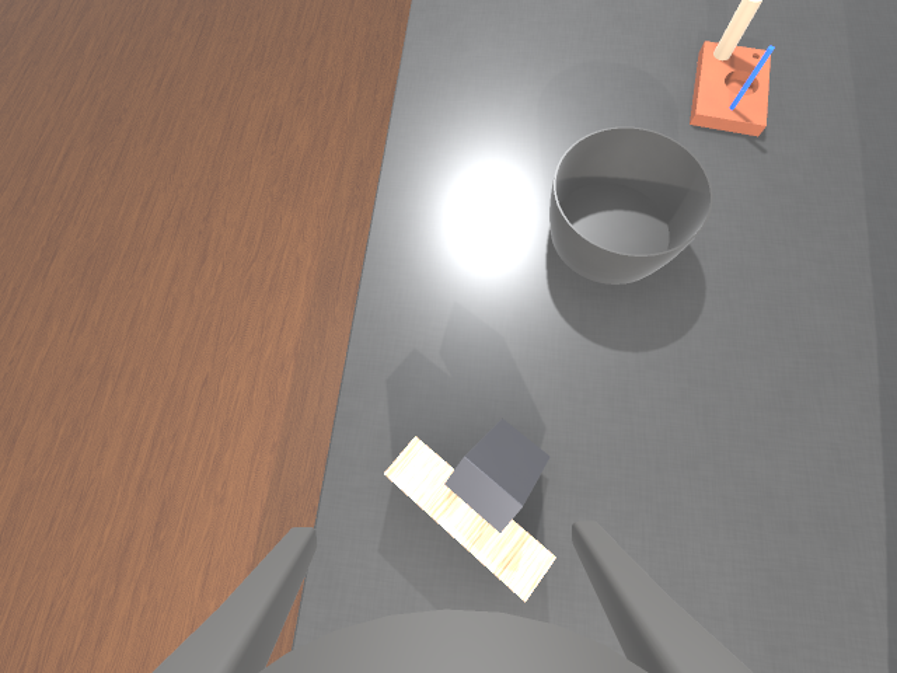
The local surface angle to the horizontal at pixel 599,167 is 80 degrees.
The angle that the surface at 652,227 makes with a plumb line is 90 degrees.
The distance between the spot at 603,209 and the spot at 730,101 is 173mm.
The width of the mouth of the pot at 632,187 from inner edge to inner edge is 118mm.
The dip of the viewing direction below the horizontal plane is 70 degrees.
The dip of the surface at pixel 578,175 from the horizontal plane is 80 degrees.
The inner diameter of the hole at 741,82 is 32mm.
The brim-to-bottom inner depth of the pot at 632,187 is 60mm.
